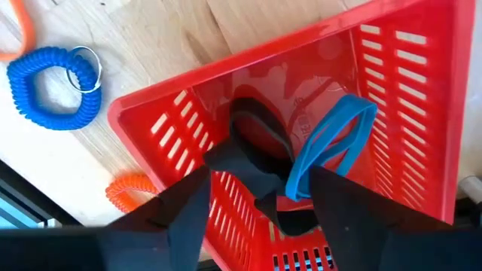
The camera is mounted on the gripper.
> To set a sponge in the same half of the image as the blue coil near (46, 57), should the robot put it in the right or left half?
left
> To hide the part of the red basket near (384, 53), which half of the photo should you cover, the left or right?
right
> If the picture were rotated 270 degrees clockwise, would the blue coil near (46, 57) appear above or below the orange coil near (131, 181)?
below
